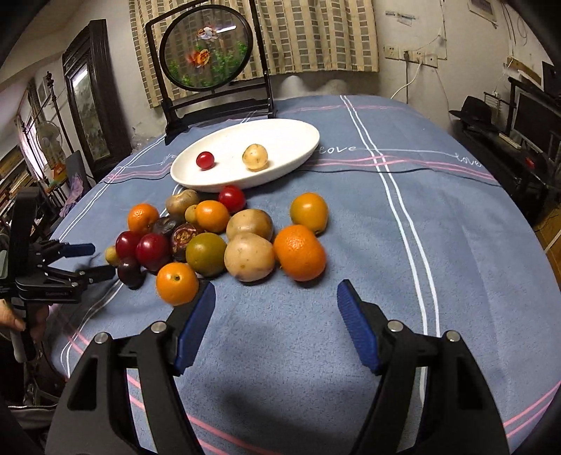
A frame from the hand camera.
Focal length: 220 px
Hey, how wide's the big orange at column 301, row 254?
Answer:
About 0.033 metres, judging by the image.
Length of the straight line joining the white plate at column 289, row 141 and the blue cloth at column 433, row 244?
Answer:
Roughly 0.298 metres in a straight line.
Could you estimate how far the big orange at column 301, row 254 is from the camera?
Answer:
The camera is 0.150 metres from the big orange at column 301, row 254.
